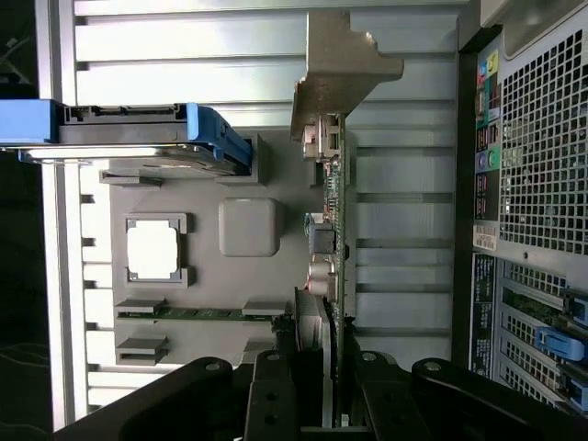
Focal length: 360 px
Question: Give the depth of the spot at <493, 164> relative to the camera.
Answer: 10.3 in.

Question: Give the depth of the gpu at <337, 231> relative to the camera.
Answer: 5.1 in.

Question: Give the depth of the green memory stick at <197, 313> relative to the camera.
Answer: 12.1 in.

